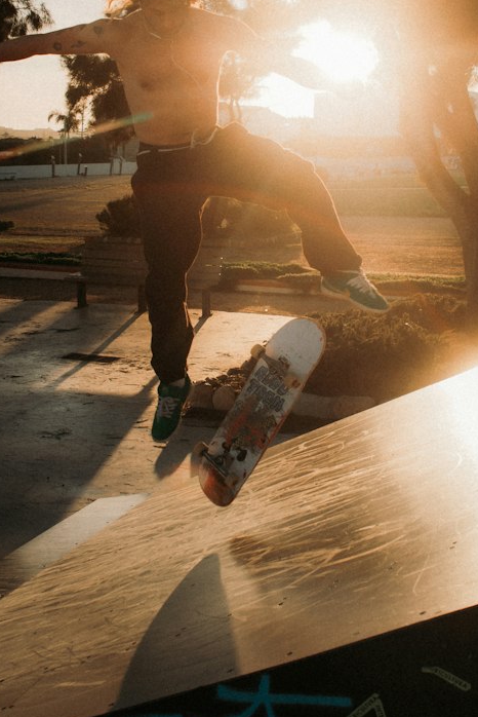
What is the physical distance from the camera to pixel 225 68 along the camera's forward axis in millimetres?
4417

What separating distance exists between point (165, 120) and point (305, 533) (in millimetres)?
1874

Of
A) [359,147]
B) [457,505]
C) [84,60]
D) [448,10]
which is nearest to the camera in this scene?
[457,505]

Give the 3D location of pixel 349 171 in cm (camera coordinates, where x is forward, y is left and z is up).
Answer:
(4774, -560, 951)

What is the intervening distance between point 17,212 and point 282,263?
61.3 ft

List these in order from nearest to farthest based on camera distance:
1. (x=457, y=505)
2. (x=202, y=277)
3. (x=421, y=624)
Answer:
1. (x=421, y=624)
2. (x=457, y=505)
3. (x=202, y=277)

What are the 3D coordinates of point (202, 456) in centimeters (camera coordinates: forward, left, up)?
(357, 13, -36)

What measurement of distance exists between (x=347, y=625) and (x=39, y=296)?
12397 mm

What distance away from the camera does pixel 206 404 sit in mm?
7441

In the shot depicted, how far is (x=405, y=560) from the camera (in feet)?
7.23

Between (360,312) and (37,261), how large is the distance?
27.2 feet

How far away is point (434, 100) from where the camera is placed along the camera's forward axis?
30.8ft

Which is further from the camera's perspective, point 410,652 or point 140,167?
point 140,167

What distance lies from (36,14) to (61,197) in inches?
641

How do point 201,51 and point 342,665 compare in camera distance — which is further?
point 201,51

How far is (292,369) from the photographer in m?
3.62

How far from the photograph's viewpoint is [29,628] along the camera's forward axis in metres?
2.76

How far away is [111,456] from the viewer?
6.35 metres

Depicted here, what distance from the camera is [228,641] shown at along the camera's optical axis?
213 centimetres

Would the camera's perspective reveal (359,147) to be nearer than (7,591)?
No

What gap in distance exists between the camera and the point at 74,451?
6423mm

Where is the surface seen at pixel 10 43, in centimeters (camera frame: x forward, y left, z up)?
(395, 97, 133)

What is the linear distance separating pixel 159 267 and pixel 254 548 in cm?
156
